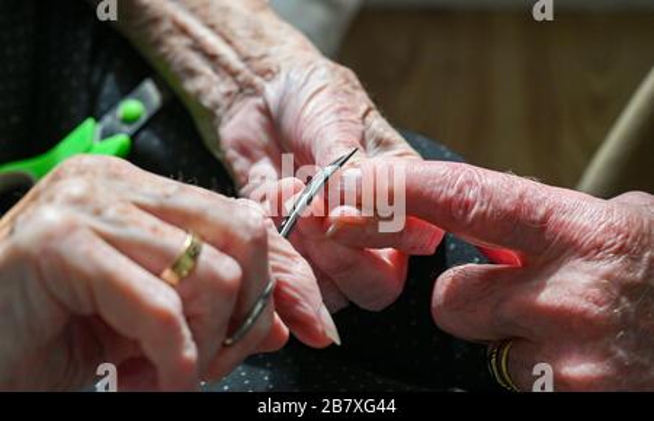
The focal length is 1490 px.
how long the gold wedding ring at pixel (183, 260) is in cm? 1.8 centimetres.
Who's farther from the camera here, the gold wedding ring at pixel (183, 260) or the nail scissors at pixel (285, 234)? The nail scissors.
